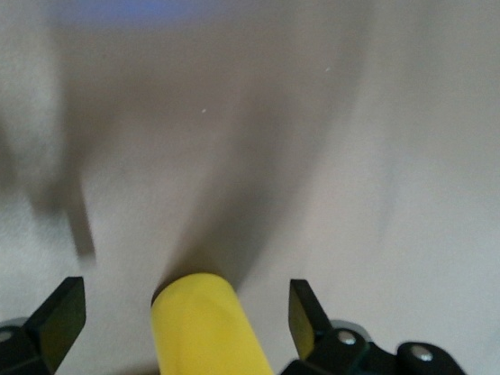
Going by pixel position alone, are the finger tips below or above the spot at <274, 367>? above
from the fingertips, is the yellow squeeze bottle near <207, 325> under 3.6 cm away yes
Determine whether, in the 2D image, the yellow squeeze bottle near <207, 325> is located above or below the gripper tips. below
